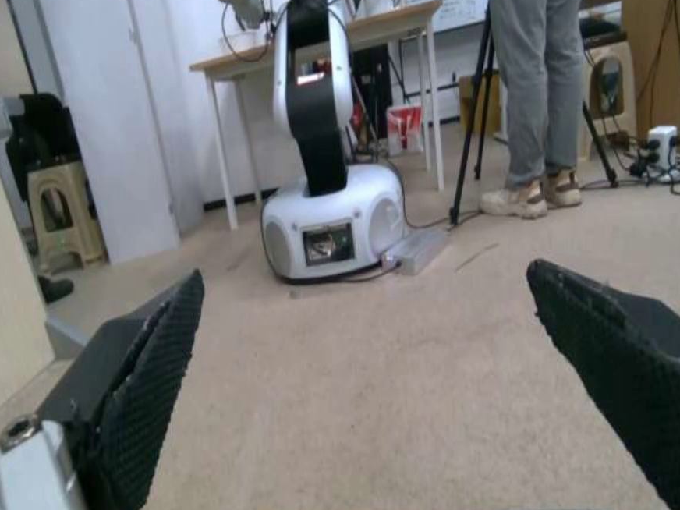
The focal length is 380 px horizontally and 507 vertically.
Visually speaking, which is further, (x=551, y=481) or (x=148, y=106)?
(x=148, y=106)

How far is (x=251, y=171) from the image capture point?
2216 millimetres

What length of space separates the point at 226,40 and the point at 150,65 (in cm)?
36.0

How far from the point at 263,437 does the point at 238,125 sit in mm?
1712

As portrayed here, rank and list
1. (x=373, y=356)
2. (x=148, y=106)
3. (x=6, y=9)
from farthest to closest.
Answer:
1. (x=6, y=9)
2. (x=148, y=106)
3. (x=373, y=356)

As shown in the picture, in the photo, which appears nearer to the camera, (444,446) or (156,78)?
(444,446)

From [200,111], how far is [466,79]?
1.975 metres

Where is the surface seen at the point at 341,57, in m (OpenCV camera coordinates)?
(0.005, -0.458, 1.180)

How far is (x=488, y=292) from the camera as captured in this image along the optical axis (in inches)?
39.93

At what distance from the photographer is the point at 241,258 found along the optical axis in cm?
155.9

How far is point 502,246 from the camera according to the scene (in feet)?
4.040

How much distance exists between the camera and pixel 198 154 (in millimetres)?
2187

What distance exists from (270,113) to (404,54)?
2.051m

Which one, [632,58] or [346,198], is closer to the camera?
[346,198]

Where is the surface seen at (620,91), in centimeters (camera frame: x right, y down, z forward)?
(127.9, -55.9, 175.9)

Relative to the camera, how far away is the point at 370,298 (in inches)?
43.18

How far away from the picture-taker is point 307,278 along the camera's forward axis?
127.3 centimetres

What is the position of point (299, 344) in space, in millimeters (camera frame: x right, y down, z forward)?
(-105, 170, 965)

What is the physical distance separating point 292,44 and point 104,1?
91.4 centimetres

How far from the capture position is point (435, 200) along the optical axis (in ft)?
5.754

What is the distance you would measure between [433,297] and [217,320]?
644 millimetres

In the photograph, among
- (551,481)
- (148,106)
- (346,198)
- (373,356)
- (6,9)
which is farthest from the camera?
(6,9)

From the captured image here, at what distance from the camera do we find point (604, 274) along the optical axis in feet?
3.191
